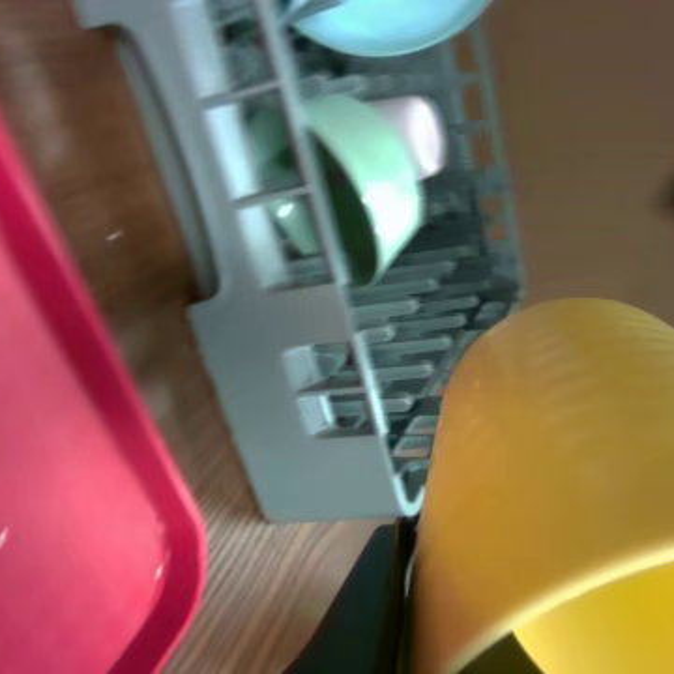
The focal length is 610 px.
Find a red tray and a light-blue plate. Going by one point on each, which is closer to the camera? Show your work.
Red tray: pixel (14, 562), depth ≈ 24.8 cm
Light-blue plate: pixel (379, 29), depth ≈ 41.3 cm
Depths: 24.8 < 41.3
Answer: red tray
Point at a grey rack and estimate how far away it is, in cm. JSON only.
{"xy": [330, 354], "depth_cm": 35.7}
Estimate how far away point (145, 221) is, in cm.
33.5
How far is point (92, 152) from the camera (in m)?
0.306
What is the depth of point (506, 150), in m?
0.780
